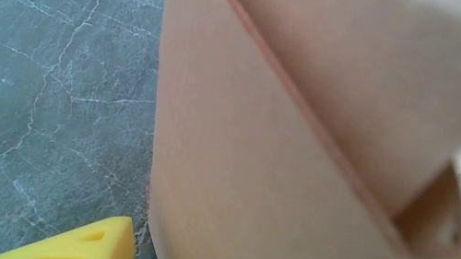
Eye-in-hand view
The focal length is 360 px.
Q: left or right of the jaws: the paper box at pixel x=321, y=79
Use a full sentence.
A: In the photo, the paper box at pixel x=321, y=79 is found to the right of the gripper.
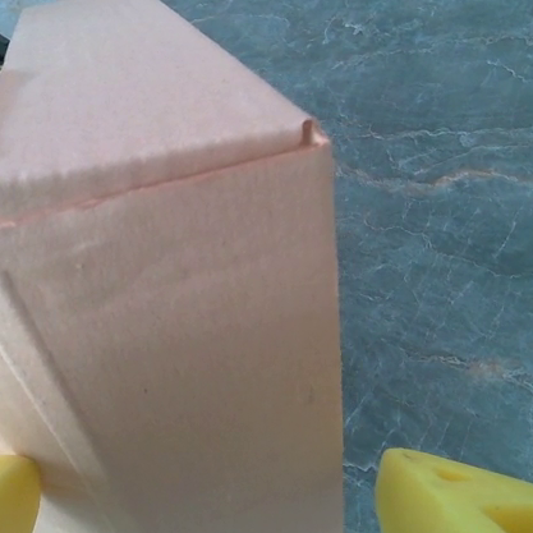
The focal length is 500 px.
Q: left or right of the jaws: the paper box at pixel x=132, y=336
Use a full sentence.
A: In the photo, the paper box at pixel x=132, y=336 is found to the left of the gripper.
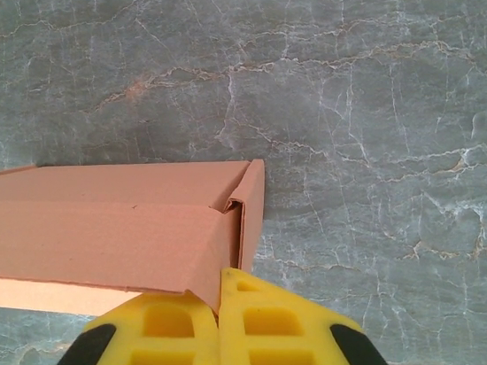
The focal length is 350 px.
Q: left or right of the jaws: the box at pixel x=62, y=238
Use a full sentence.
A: In the photo, the box at pixel x=62, y=238 is found to the left of the gripper.
